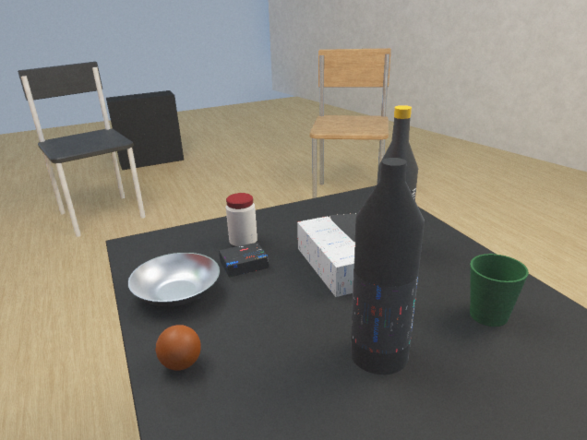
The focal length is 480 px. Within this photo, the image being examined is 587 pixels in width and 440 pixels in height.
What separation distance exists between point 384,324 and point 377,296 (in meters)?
0.05

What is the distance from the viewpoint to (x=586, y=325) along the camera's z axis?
785 millimetres

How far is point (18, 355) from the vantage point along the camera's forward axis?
1.78 metres

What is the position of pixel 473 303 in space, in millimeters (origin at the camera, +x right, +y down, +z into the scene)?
(296, 138, 793)

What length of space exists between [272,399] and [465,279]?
0.46 metres

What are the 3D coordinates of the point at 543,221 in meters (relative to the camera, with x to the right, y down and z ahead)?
(1.369, 0.012, 2.665)

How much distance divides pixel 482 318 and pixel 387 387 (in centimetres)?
22.5

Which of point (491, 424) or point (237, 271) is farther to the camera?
point (237, 271)

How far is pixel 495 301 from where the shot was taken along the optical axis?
75.7 cm

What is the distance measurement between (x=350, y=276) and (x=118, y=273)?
0.47 m

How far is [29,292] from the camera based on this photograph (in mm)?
2165

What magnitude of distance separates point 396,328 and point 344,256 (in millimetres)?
235

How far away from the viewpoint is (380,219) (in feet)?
1.96

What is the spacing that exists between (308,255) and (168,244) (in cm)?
32.7

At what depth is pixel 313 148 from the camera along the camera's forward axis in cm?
274.4

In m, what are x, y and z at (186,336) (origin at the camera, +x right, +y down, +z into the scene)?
(-0.156, 0.170, 0.690)

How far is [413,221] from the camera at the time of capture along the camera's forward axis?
1.967ft

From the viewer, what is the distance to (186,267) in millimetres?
947

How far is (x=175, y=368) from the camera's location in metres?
0.69
